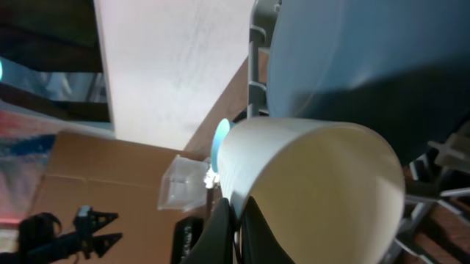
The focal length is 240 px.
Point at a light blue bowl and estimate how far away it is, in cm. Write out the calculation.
Location: (222, 127)
Opposite edges: (211, 166), (227, 119)
Size in the image = √((227 - 211)² + (166 - 119)²) = 50 px
True size ≈ 11.4 cm
Distance = focal length × true size / size in the image = 240 × 11.4 / 50 = 54.7 cm
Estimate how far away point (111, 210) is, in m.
1.108
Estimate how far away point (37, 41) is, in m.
1.035
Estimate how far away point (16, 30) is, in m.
1.020
